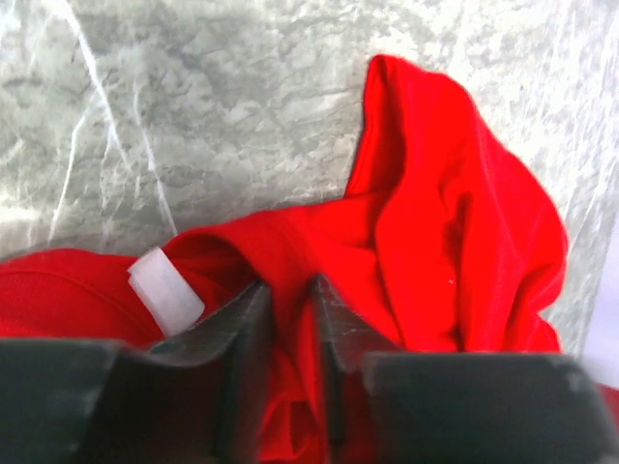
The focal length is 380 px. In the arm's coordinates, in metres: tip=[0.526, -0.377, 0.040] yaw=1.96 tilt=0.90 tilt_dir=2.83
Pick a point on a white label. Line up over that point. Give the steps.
White label: at (160, 285)
Where the gripper would land: (293, 279)
Error right in the image ≈ -0.050 m
Error up in the image ≈ 0.009 m
Image right, in the arm's axes = (cos(yaw), sin(yaw)) = (cos(1.96), sin(1.96)) = (-0.379, 0.925)
Image up, in the arm's axes = (-sin(yaw), cos(yaw)) = (-0.925, -0.379)
Move = error right * image right + error up * image up = -0.050 * (-0.379, 0.925) + 0.009 * (-0.925, -0.379) = (0.011, -0.050) m
Goal = tip + move = (0.526, -0.377) + (0.011, -0.050) = (0.537, -0.427) m
Distance to move = sqrt(0.011^2 + (-0.050)^2) = 0.051 m
Lined up before moving (within 0.02 m)? 0.051 >= 0.02, so no
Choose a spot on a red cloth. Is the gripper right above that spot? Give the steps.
Red cloth: at (441, 244)
Where the gripper would land: (293, 279)
Error right in the image ≈ 0.089 m
Error up in the image ≈ 0.001 m
Image right, in the arm's axes = (cos(yaw), sin(yaw)) = (cos(1.96), sin(1.96)) = (-0.379, 0.925)
Image up, in the arm's axes = (-sin(yaw), cos(yaw)) = (-0.925, -0.379)
Move = error right * image right + error up * image up = 0.089 * (-0.379, 0.925) + 0.001 * (-0.925, -0.379) = (-0.035, 0.082) m
Goal = tip + move = (0.526, -0.377) + (-0.035, 0.082) = (0.491, -0.295) m
Distance to move = sqrt((-0.035)^2 + 0.082^2) = 0.089 m
Lined up (within 0.02 m)? 0.089 >= 0.02, so no
